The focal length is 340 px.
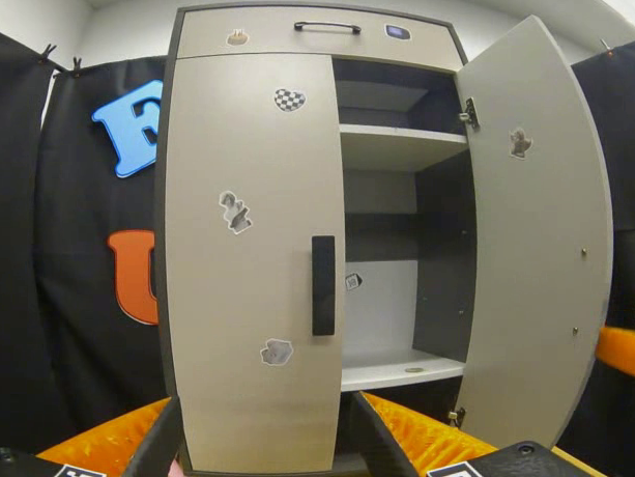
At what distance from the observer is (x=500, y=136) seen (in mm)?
437

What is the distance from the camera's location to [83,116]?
84.6cm

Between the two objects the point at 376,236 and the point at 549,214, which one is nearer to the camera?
the point at 549,214

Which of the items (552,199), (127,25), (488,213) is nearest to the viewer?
(552,199)

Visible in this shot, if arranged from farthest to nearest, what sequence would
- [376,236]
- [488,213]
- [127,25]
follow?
1. [127,25]
2. [376,236]
3. [488,213]

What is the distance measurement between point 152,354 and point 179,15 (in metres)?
1.01

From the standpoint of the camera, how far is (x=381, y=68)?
0.51 meters

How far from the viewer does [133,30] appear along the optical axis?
105.7 centimetres

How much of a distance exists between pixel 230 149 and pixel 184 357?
0.34 m

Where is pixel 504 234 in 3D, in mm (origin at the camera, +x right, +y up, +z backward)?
(289, 11, -452)

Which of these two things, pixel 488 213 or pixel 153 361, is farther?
pixel 153 361

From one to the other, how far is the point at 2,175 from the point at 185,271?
2.619 feet

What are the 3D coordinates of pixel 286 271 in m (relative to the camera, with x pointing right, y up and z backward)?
(-0.041, -0.050, -0.443)

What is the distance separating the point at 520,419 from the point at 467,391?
148 mm

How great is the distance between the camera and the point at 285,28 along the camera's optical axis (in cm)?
45.5

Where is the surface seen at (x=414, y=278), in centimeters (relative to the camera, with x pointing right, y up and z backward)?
(23.2, -10.3, -75.5)

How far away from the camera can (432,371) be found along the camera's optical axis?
0.51 meters

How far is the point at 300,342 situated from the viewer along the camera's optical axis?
0.45m

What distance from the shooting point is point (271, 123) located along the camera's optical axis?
445mm

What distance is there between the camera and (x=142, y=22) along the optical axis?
1.07 meters

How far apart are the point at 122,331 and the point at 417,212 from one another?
0.92 meters

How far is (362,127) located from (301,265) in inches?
9.79
